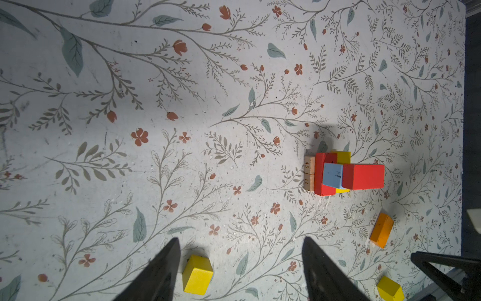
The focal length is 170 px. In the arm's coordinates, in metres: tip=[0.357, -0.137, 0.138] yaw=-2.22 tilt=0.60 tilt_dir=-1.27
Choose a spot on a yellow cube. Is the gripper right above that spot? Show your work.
Yellow cube: pixel (198, 274)
Going straight down, the gripper lands at: (201, 196)
Error right in the picture ≈ -0.008 m
Error up in the picture ≈ -0.074 m
Picture right, in the arm's axes = (cos(yaw), sin(yaw)) = (cos(-2.22), sin(-2.22)) = (-0.605, -0.797)
Picture up, in the arm's axes = (-sin(yaw), cos(yaw)) = (0.797, -0.605)
Move = error right × picture right + error up × picture up = -0.008 × (-0.605, -0.797) + (-0.074) × (0.797, -0.605) = (-0.054, 0.051) m
Target = tip + move = (0.357, -0.137) + (-0.054, 0.051) = (0.303, -0.086) m
Length of the move = √((-0.054)² + 0.051²) = 0.074 m
Lined up (within 0.02 m)? 0.074 ≥ 0.02, so no
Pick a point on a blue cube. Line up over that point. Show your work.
Blue cube: pixel (333, 169)
Going straight down, the gripper lands at: (201, 196)
Error right in the picture ≈ 0.169 m
Error up in the picture ≈ 0.029 m
Picture right, in the arm's axes = (cos(yaw), sin(yaw)) = (cos(-2.22), sin(-2.22)) = (-0.605, -0.797)
Picture up, in the arm's axes = (-sin(yaw), cos(yaw)) = (0.797, -0.605)
Move = error right × picture right + error up × picture up = 0.169 × (-0.605, -0.797) + 0.029 × (0.797, -0.605) = (-0.079, -0.152) m
Target = tip + move = (0.357, -0.137) + (-0.079, -0.152) = (0.278, -0.289) m
Length of the move = √((-0.079)² + (-0.152)²) = 0.171 m
Lined up before moving (within 0.02 m)? 0.171 ≥ 0.02, so no
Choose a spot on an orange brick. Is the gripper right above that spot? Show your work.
Orange brick: pixel (381, 231)
Going straight down, the gripper lands at: (201, 196)
Error right in the picture ≈ 0.348 m
Error up in the picture ≈ -0.094 m
Picture right, in the arm's axes = (cos(yaw), sin(yaw)) = (cos(-2.22), sin(-2.22)) = (-0.605, -0.797)
Picture up, in the arm's axes = (-sin(yaw), cos(yaw)) = (0.797, -0.605)
Move = error right × picture right + error up × picture up = 0.348 × (-0.605, -0.797) + (-0.094) × (0.797, -0.605) = (-0.285, -0.220) m
Target = tip + move = (0.357, -0.137) + (-0.285, -0.220) = (0.072, -0.357) m
Length of the move = √((-0.285)² + (-0.220)²) = 0.360 m
Lined up (within 0.02 m)? 0.360 ≥ 0.02, so no
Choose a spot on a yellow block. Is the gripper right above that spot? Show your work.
Yellow block: pixel (343, 155)
Going straight down, the gripper lands at: (201, 196)
Error right in the picture ≈ 0.212 m
Error up in the picture ≈ 0.047 m
Picture right, in the arm's axes = (cos(yaw), sin(yaw)) = (cos(-2.22), sin(-2.22)) = (-0.605, -0.797)
Picture up, in the arm's axes = (-sin(yaw), cos(yaw)) = (0.797, -0.605)
Move = error right × picture right + error up × picture up = 0.212 × (-0.605, -0.797) + 0.047 × (0.797, -0.605) = (-0.091, -0.197) m
Target = tip + move = (0.357, -0.137) + (-0.091, -0.197) = (0.266, -0.334) m
Length of the move = √((-0.091)² + (-0.197)²) = 0.217 m
Lined up (within 0.02 m)? 0.217 ≥ 0.02, so no
